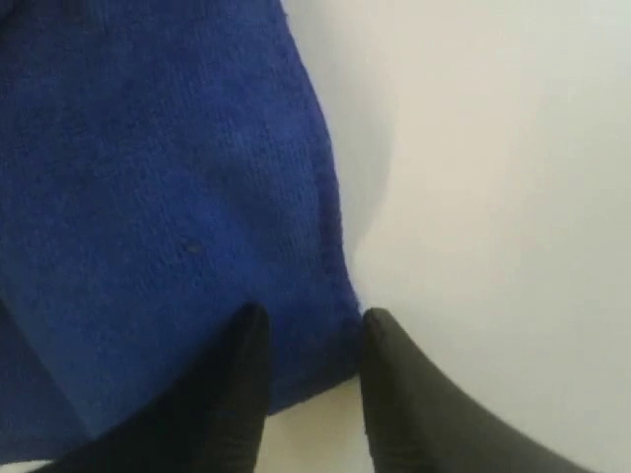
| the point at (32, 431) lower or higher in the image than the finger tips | Lower. |
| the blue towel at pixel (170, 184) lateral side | Left. |
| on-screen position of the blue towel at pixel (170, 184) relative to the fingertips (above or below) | Above. |
